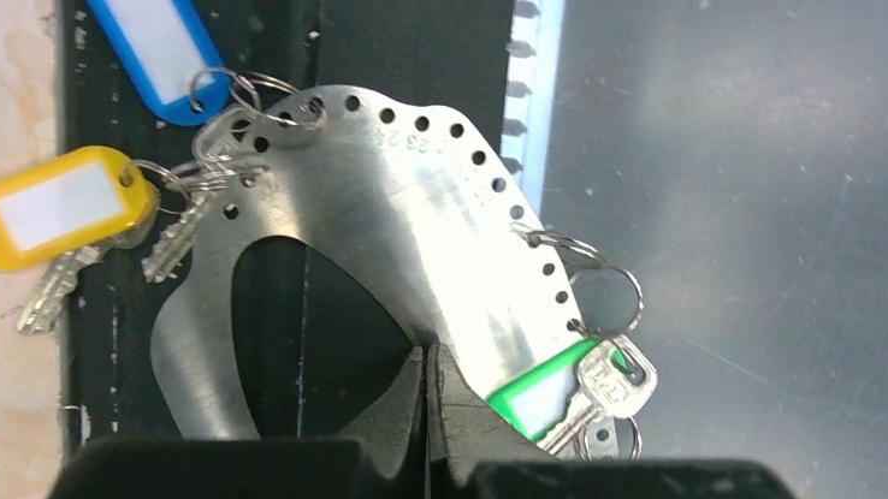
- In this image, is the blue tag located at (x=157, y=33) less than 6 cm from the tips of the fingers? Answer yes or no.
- no
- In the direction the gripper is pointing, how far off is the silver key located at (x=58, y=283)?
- 0.8 cm ahead.
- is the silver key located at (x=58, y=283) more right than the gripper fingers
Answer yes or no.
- no
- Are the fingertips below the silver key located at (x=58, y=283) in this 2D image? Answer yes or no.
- Yes.
